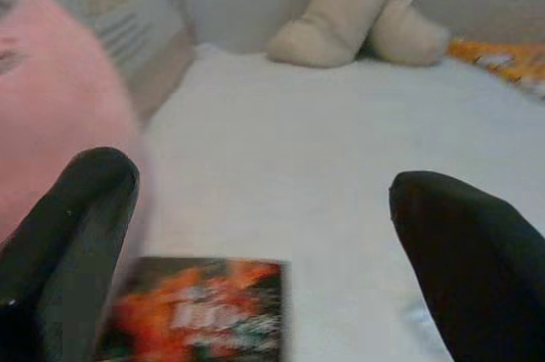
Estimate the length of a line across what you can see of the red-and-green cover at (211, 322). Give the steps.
True span: about 14.0 cm
Edges: (109, 322), (283, 322)
Span in the image = 283 - 109 = 174 px
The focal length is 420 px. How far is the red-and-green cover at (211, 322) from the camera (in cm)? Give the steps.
Depth = focal length * true span / span in the image = 420 * 14.0 / 174 = 33.8 cm
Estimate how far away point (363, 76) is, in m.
1.00
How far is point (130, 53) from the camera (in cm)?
78.2
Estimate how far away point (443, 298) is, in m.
0.08
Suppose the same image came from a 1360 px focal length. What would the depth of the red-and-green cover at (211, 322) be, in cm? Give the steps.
Depth = focal length * true span / span in the image = 1360 * 14.0 / 174 = 109.4 cm
